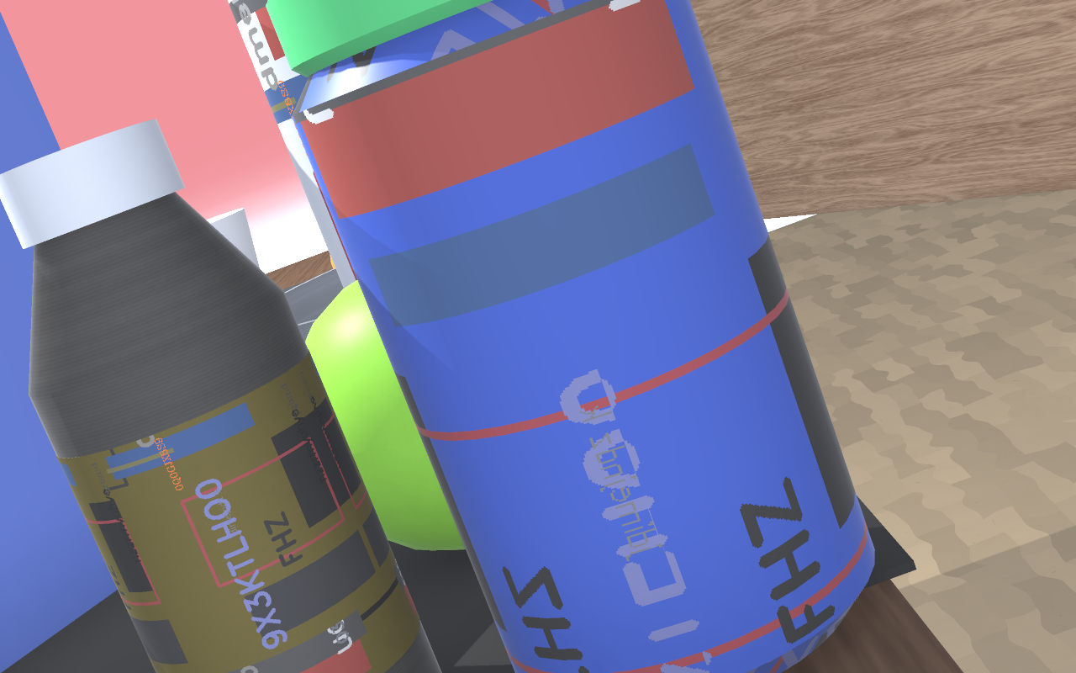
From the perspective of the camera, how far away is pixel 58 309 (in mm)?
232

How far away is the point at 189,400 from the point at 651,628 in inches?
3.33

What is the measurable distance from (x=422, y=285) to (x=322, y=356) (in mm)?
110

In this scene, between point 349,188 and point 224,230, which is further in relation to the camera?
point 224,230

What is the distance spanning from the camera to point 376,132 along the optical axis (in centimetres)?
20.6

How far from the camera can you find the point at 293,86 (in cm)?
37.7

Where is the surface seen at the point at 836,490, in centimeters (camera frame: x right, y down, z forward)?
(5.0, 2.6, 23.0)

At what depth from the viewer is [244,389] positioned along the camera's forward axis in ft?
0.767

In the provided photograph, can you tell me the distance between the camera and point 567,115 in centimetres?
20.1

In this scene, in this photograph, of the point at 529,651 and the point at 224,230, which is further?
the point at 224,230

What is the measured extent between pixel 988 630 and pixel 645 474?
1725 millimetres

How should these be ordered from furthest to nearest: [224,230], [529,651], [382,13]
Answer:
[224,230] > [529,651] > [382,13]

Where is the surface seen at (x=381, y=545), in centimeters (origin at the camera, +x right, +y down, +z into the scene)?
(-2.9, 3.9, 25.5)

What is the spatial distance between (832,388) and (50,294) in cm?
285.2

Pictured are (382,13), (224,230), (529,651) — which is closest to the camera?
(382,13)

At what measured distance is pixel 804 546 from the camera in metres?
0.221

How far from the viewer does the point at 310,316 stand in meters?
0.604

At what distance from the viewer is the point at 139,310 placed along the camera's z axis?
0.752ft

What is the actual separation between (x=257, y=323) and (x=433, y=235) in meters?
0.046

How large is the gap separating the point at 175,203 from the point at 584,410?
0.086 meters

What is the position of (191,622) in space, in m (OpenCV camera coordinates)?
(-0.060, 0.049, 0.237)

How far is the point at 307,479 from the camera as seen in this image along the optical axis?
0.240 metres
